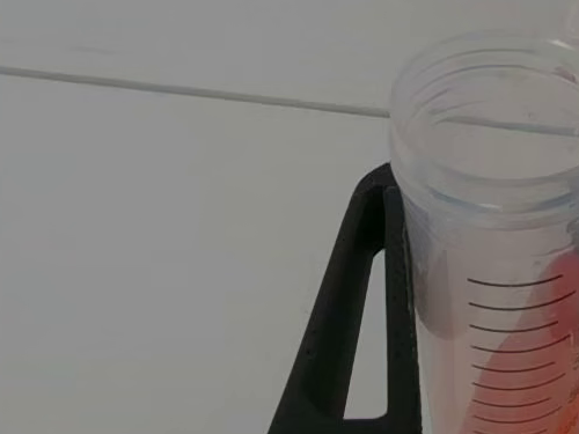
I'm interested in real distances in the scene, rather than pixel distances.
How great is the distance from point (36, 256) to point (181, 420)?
0.313 feet

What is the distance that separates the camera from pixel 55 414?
31.3 cm

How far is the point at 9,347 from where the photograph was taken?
1.066 ft

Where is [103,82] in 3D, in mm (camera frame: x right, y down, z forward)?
(-88, -66, 389)

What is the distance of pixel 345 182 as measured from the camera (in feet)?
1.217

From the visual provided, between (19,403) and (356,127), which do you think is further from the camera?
(356,127)

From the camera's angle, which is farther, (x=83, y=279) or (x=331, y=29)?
(x=331, y=29)

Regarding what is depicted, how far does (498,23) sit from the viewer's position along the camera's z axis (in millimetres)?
427

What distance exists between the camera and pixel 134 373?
0.322 metres

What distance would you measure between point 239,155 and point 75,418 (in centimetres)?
13.8

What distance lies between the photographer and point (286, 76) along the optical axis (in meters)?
0.398

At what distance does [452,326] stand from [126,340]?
23.3 cm

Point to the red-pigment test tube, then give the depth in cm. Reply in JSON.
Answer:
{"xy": [511, 315], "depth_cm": 10.9}

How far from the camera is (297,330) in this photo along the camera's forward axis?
33.4cm

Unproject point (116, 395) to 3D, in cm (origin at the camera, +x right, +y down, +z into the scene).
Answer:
(-6.7, 7.1, 31.8)

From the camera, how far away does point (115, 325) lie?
331 mm

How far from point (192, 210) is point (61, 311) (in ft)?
0.230
